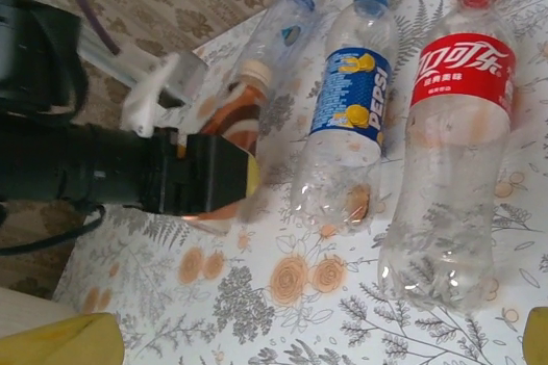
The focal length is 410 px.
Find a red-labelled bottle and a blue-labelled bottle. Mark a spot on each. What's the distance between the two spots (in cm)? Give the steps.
Red-labelled bottle: pixel (445, 241), depth ~ 22.4 cm
Blue-labelled bottle: pixel (337, 179), depth ~ 30.4 cm
Offset in the image plane ~ 6.5 cm
Depth offset = 30.4 - 22.4 = 8.0 cm
Distance = sqrt(offset in the image plane**2 + depth offset**2) = sqrt(6.5**2 + 8.0**2) = 10.3 cm
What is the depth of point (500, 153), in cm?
24.0
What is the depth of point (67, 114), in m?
0.258
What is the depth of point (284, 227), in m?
0.365
